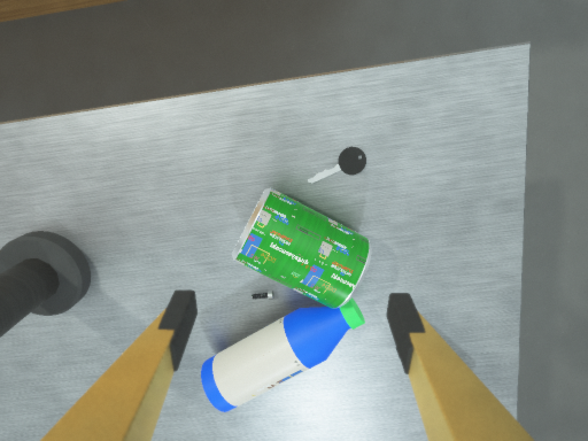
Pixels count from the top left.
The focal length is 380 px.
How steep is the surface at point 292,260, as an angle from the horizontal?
0°

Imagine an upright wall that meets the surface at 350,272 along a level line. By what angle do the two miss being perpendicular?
20°

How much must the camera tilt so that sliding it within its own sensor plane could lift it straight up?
73°

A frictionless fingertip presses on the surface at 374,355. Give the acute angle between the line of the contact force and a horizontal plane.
90°

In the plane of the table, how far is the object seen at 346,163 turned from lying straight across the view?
41°

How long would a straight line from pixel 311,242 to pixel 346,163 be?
0.09 m

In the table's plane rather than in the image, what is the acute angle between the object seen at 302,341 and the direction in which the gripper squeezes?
34°

